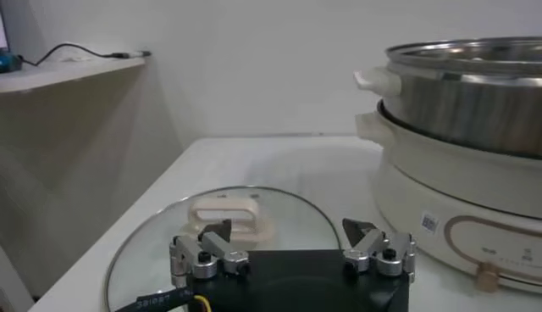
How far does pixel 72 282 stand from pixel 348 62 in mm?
619

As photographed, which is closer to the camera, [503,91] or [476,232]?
[503,91]

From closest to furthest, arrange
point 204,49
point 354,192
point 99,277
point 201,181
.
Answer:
1. point 99,277
2. point 354,192
3. point 201,181
4. point 204,49

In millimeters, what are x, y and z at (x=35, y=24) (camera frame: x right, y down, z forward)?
(-566, -319, 657)

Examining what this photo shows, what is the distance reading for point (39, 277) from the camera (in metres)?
1.019

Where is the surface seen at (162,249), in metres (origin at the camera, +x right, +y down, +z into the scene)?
(-0.147, 0.119, 0.364)

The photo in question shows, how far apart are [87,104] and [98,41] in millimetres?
165

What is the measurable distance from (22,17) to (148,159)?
43.4 centimetres

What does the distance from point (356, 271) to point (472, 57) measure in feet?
1.374

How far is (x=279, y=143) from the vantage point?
0.669m

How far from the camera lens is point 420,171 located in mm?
303

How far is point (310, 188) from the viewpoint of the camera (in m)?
0.480

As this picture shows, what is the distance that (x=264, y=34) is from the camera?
0.616 m

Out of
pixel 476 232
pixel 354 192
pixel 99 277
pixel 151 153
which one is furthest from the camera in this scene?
pixel 151 153

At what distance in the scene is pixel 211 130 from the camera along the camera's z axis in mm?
723

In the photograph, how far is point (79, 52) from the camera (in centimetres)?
62.3

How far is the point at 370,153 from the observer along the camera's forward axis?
0.586m

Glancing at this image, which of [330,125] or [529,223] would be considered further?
[330,125]

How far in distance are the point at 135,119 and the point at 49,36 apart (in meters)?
0.271

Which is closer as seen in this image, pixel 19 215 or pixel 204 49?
pixel 204 49

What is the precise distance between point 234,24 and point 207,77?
13.6 centimetres

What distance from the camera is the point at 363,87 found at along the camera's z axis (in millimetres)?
315

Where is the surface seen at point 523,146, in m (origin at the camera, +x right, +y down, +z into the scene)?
(0.200, -0.010, 0.220)
